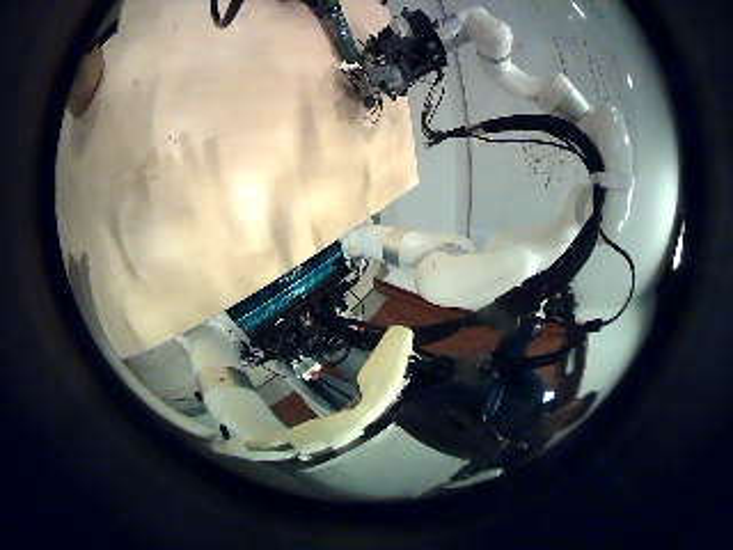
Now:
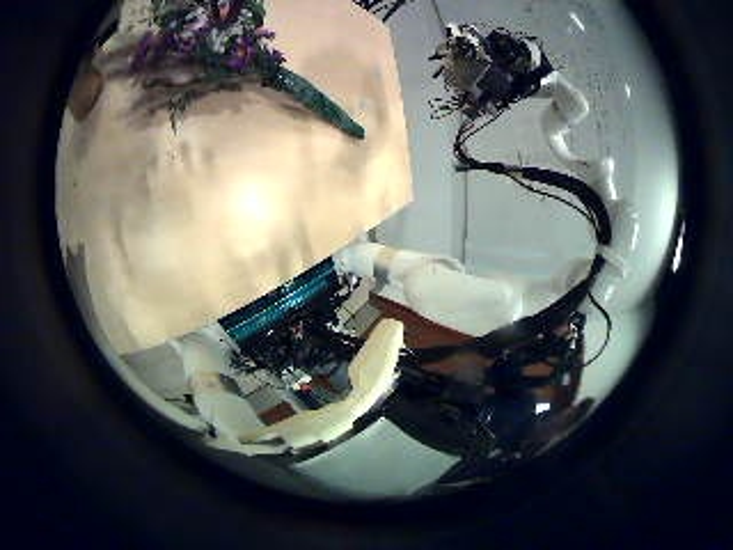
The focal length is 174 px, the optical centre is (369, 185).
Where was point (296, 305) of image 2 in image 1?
[304, 293]
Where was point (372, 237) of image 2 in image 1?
[377, 221]
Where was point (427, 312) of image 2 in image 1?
[436, 293]
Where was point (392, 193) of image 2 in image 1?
[396, 176]
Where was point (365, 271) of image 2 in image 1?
[374, 253]
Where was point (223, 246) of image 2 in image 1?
[227, 237]
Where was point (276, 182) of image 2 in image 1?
[277, 168]
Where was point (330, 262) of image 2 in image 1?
[338, 246]
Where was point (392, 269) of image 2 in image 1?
[401, 251]
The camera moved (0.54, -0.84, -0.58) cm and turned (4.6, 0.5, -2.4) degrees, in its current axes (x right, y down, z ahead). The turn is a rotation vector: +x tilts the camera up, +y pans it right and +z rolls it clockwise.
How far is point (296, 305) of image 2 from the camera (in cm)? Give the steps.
Match in image 1: (304, 293)
Lens distortion: too large to triangulate
Depth ≈ 36.6 cm
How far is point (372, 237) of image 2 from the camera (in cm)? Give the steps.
Match in image 1: (377, 221)
Lens distortion: small
With the camera's turn undone = (377, 221) rotated by (-4.6, -0.5, 2.4) degrees = (374, 236)
Disparity in x = 374 − 372 = 2 px, too small to triangulate
Depth ≈ 158.7 cm
